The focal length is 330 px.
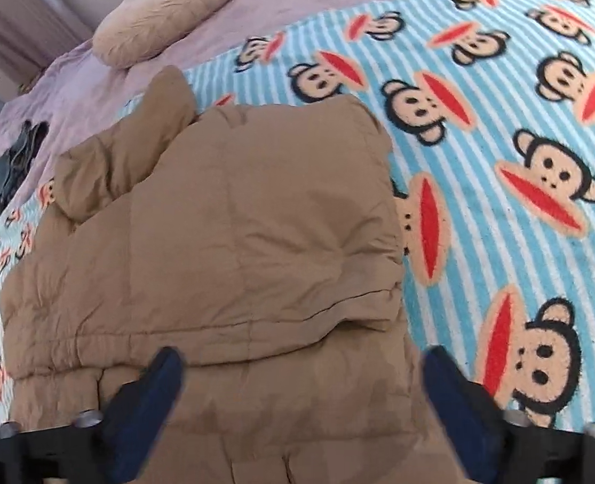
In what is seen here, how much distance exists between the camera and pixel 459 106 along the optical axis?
0.23 m

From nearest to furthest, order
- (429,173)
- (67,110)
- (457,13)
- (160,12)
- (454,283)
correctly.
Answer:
(454,283) < (429,173) < (457,13) < (160,12) < (67,110)

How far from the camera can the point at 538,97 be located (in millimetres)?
195

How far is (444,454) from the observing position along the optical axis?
124 mm

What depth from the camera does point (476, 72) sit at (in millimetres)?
228

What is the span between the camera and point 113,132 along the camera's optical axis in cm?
30.6

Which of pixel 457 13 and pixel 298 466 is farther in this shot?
pixel 457 13

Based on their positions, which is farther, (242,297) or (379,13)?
(379,13)

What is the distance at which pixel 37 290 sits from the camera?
0.30 meters

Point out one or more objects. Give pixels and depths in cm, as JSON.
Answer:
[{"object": "jacket", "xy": [214, 239], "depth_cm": 20.5}]

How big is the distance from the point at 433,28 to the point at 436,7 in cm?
5.3

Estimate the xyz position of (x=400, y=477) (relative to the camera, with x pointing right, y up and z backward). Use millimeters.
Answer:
(51, -115, -125)

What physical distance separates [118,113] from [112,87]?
0.656ft

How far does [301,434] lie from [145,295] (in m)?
0.14

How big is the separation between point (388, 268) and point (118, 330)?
0.20 m

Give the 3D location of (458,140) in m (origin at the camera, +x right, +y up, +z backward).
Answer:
(0.120, 0.078, -0.217)

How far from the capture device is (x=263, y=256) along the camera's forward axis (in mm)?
193

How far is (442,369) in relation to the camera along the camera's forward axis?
0.285 ft
